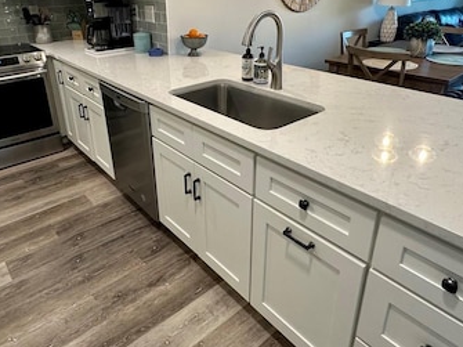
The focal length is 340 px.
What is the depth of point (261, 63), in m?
1.834
